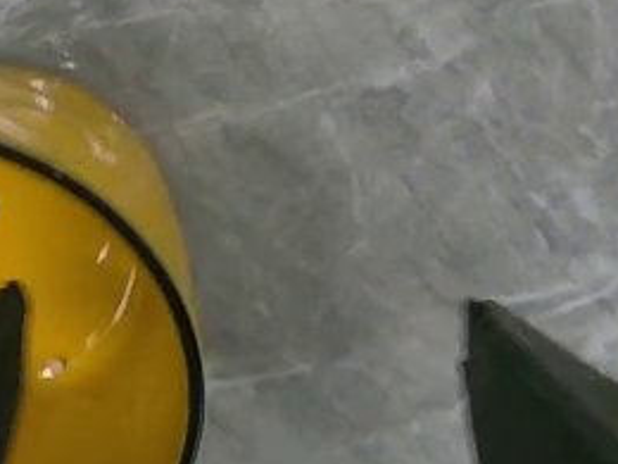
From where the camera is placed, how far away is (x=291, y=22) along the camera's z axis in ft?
0.710

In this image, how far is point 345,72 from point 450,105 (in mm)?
28

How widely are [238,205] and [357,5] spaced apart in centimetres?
5.6

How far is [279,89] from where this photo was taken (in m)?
0.221

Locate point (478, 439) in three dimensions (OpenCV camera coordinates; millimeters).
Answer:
(25, 31, 141)

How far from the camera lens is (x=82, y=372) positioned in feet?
0.743

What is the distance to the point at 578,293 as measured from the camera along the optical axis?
0.250 metres

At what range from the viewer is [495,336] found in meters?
0.130

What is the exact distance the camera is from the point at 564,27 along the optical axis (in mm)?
227

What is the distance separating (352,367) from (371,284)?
2.3cm

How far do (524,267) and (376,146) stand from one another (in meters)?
0.052

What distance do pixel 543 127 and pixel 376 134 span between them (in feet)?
0.140

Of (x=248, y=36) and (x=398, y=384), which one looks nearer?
(x=248, y=36)

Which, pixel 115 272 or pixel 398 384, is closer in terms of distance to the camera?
pixel 115 272

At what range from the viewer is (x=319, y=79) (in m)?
0.222

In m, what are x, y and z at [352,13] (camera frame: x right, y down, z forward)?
(0.010, -0.051, 0.218)

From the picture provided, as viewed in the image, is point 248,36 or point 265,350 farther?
point 265,350

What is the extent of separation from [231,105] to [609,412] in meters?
0.141

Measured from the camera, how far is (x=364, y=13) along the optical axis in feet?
0.717

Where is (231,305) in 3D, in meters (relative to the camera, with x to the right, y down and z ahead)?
(-0.020, 0.018, 0.235)

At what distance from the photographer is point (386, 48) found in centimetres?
22.2
